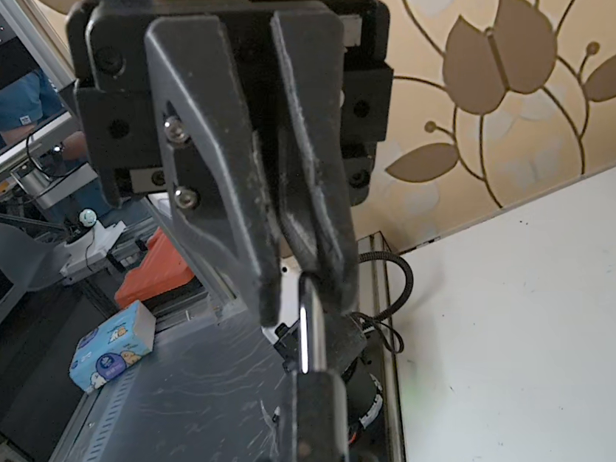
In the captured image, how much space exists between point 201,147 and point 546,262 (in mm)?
578

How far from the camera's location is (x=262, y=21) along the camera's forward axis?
0.466 ft

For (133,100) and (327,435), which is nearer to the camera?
(327,435)

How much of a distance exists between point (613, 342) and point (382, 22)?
0.447 meters

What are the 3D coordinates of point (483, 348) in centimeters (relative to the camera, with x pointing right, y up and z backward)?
(19.6, -12.0, -55.5)

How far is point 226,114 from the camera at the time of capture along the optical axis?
0.119 meters

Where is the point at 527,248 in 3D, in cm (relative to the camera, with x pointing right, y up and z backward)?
(28.3, -1.9, -63.5)

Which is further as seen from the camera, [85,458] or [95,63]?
[85,458]

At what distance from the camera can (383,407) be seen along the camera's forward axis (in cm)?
55.6

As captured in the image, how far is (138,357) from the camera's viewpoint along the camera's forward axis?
2.933 feet

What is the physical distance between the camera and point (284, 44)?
0.432 ft

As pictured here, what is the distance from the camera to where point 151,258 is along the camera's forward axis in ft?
3.518

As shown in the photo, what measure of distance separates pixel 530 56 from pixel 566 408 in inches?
17.09

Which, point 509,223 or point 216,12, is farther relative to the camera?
point 509,223

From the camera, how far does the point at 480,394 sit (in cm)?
51.7

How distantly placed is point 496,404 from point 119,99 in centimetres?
46.9

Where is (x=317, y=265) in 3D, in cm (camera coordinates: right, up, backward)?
(0.2, -0.7, -11.3)

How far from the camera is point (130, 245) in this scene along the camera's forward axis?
4.225ft

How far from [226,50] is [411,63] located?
1.984 ft

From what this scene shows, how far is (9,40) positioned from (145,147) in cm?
80.1

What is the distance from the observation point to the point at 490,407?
50.0cm

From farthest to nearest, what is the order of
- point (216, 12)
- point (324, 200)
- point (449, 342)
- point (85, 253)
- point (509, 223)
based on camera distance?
point (85, 253) > point (509, 223) > point (449, 342) > point (216, 12) > point (324, 200)

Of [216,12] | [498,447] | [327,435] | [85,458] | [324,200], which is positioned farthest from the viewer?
[85,458]
